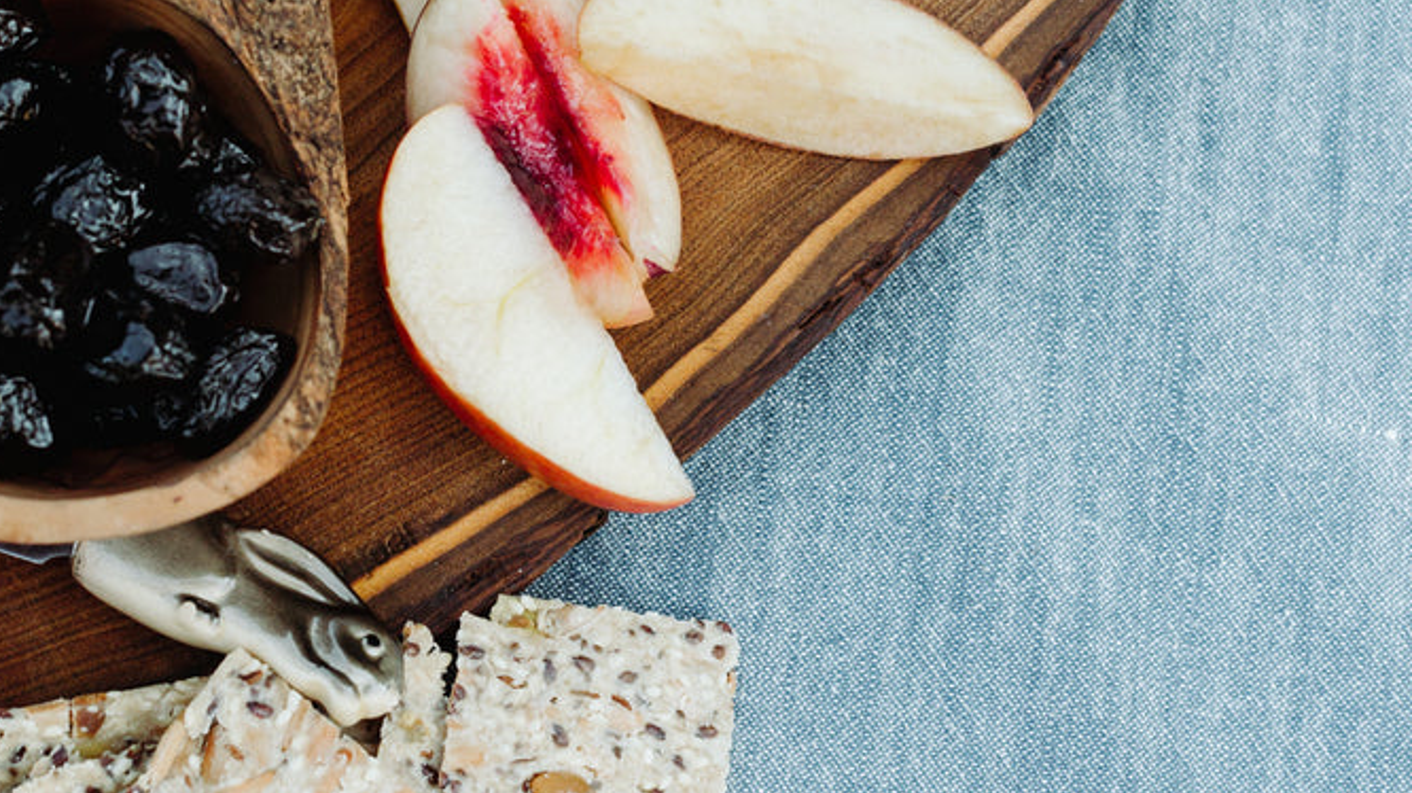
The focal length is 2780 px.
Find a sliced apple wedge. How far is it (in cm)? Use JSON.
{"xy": [800, 62], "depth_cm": 45.7}
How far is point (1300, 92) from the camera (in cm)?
51.0
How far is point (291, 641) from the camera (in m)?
0.446
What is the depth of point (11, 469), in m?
0.405
